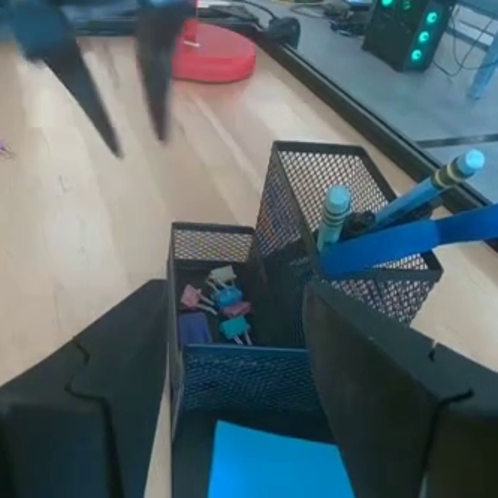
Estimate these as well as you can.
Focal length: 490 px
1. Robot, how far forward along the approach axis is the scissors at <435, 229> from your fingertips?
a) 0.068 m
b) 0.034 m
a)
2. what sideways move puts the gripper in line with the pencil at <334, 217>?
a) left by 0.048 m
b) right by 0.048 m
b)
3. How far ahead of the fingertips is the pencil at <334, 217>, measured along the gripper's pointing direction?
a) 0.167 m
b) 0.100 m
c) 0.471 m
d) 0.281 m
b)
